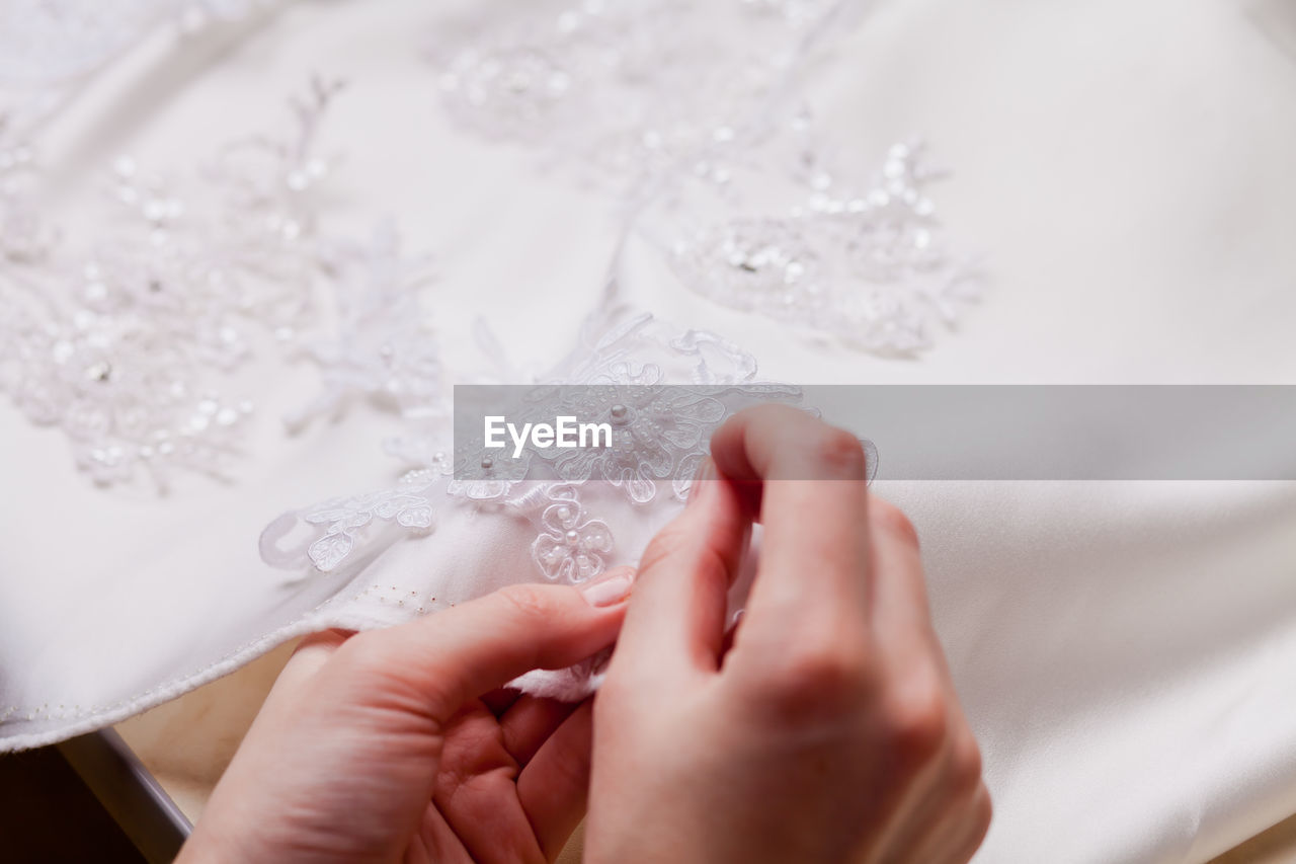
Q1. Is it the point at column 258, row 439 or the pinned lace piece near column 558, row 475 that's closer to the camera?
A1. The pinned lace piece near column 558, row 475 is the nearer one.

Q2. Camera-to-point at column 986, row 598 range?
A2. Maybe 12.1 in.

Q3. What is the depth value of the point at column 7, row 656?
A3. Approximately 12.7 in.

Q4. How far back from the lens is the point at column 1215, row 288?
A4. Close to 14.0 in.

Q5. Calculate the distance from the pinned lace piece near column 558, row 475 to the point at column 986, row 598.
A5. ~4.3 in

